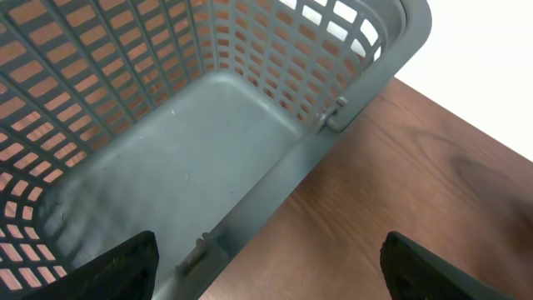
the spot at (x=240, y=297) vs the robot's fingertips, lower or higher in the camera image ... lower
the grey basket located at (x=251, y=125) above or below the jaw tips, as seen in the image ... above
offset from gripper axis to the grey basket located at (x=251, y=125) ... 0.029 metres left and 0.088 metres down
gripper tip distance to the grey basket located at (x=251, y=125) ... 0.362 metres
